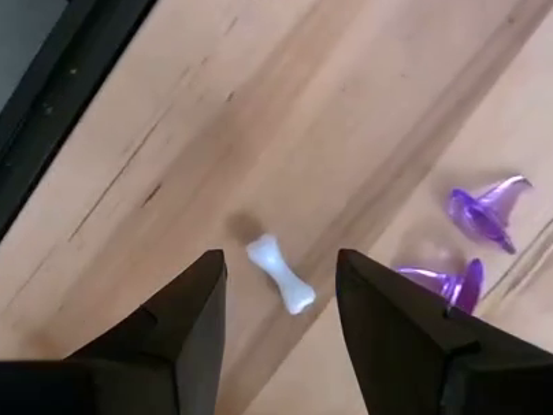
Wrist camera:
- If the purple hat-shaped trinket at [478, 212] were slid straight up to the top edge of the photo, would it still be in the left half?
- no
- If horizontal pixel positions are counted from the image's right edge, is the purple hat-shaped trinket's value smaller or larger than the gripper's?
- smaller
